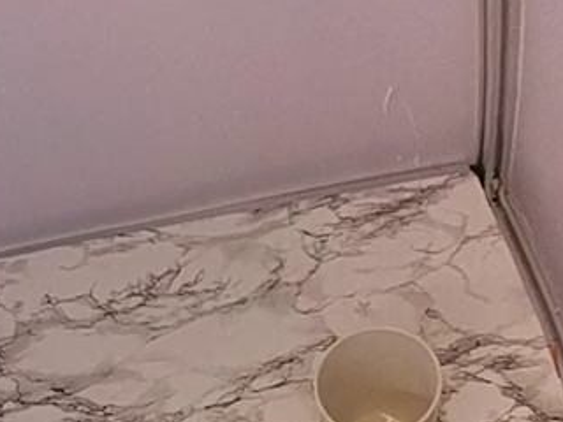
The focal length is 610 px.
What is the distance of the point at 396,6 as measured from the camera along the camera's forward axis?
1.738ft

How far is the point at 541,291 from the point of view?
21.32 inches

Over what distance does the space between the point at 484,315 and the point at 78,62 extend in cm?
42.8

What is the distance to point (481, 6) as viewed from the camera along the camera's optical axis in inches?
20.76

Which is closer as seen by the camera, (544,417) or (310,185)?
(544,417)

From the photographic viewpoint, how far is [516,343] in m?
0.475

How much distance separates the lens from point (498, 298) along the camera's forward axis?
51.2 cm

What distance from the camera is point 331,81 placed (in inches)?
22.74

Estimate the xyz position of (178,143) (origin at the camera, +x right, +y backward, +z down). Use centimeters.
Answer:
(-10.3, -60.5, -6.9)

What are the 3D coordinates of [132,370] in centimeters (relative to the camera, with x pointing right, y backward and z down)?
(-13.0, -51.2, 14.1)

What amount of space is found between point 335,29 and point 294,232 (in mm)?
202

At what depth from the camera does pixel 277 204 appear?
0.637 m

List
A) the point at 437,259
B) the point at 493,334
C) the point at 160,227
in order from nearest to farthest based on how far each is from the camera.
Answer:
1. the point at 493,334
2. the point at 437,259
3. the point at 160,227

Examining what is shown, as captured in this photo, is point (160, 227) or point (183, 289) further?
point (160, 227)

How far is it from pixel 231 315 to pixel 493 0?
374 mm

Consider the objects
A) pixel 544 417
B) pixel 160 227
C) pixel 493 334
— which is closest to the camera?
pixel 544 417

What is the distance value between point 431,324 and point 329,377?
0.510ft

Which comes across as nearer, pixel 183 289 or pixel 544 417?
pixel 544 417

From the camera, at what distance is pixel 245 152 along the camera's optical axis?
24.41 inches

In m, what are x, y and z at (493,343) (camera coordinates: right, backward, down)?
(0.180, -0.480, 0.106)

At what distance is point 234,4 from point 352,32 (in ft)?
0.364

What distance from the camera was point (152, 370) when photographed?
20.06 inches

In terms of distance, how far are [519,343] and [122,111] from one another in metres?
0.421
